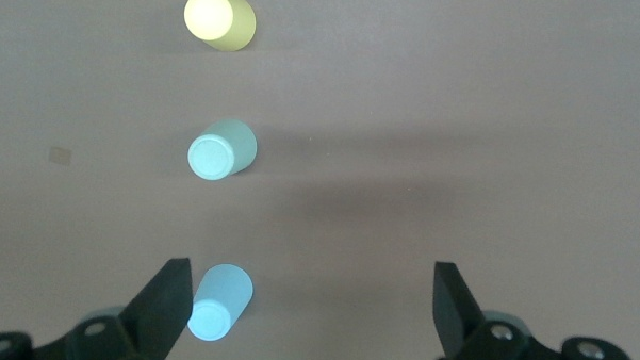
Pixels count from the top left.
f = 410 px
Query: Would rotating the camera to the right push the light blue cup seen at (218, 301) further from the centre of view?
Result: Yes
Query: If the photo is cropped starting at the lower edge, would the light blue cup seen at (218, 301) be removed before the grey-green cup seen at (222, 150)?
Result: Yes
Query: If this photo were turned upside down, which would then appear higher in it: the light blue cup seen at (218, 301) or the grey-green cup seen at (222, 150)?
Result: The light blue cup
